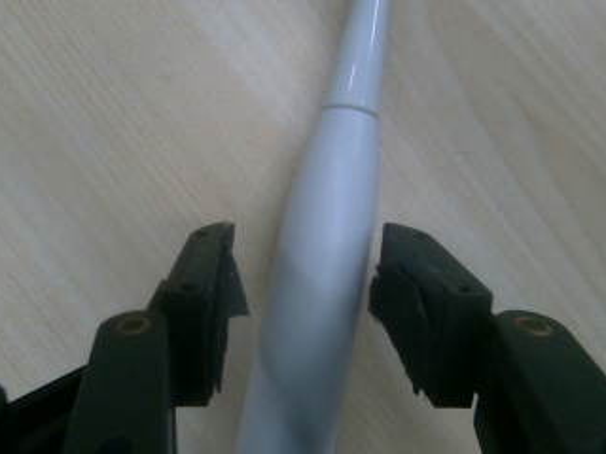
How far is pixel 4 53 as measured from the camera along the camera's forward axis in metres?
0.120

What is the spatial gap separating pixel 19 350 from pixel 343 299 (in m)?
0.102

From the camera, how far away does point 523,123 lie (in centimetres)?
13.9

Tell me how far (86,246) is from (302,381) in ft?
0.259

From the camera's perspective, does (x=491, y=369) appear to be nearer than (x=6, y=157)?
Yes

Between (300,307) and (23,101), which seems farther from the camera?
(23,101)

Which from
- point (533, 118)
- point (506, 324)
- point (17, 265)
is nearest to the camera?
point (506, 324)

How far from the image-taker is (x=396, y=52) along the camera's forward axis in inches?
5.31

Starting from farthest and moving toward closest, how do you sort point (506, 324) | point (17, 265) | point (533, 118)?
point (533, 118)
point (17, 265)
point (506, 324)

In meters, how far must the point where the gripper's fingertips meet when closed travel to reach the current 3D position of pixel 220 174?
0.037

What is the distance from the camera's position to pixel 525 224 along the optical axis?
0.138 metres

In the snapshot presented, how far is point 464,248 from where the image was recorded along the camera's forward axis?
136 mm

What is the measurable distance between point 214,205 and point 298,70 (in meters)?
0.050

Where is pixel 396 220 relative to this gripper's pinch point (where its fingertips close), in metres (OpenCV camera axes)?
(0.030, -0.009, 0.021)

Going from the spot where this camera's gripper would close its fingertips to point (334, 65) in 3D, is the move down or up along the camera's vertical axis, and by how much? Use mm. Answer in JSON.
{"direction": "up", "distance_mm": 55}

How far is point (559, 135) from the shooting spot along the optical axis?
0.461 ft

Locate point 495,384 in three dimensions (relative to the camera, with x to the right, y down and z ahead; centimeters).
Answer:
(3.1, 2.6, 6.9)

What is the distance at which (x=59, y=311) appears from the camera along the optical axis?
12.0 cm

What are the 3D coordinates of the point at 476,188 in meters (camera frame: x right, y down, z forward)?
(0.055, -0.012, 0.137)

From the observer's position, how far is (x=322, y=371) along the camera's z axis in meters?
0.090

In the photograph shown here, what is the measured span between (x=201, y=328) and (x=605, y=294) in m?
0.136

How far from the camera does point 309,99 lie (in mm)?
131

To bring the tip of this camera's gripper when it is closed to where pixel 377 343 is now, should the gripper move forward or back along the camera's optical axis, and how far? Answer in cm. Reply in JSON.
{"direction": "forward", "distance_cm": 1.9}

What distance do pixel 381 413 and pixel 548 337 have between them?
0.077m

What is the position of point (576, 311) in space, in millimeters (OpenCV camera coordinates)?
(88, 27, 140)

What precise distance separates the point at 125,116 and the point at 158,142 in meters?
0.013
